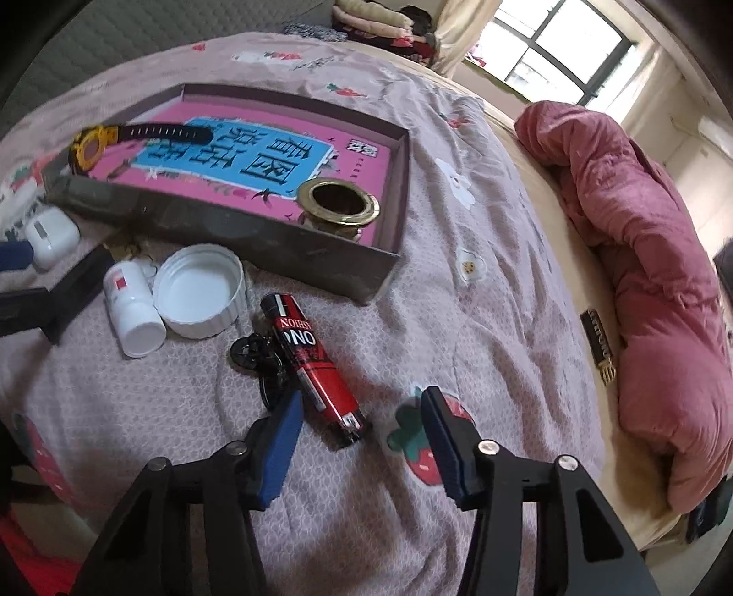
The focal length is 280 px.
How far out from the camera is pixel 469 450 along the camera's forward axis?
75 mm

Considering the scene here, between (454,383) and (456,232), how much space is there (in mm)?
139

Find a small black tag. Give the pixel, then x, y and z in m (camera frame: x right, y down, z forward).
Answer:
(598, 346), at (0.289, 0.032, 0.257)

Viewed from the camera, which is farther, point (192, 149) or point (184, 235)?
point (192, 149)

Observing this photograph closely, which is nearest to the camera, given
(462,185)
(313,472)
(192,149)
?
(313,472)

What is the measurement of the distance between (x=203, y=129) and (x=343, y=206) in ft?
0.530

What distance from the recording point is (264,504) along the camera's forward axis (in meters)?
0.061

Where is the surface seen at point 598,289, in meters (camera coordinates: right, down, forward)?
(0.426, -0.058, 0.379)

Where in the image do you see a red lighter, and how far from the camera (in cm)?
(316, 362), 12.5 cm

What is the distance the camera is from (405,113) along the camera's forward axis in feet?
1.280

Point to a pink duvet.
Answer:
(642, 229)

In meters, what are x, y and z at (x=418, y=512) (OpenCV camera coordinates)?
(0.026, 0.091, 0.110)

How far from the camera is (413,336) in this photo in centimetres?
15.4

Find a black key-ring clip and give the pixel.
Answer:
(257, 358)

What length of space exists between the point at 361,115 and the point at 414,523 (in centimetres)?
35.5

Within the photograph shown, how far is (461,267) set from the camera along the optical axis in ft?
0.719

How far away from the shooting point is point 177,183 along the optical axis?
0.497 ft

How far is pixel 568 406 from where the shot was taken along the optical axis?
0.174 metres

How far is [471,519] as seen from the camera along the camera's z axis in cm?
12.2

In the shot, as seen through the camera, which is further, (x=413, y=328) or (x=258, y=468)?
(x=413, y=328)

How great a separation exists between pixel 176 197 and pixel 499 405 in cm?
22.3
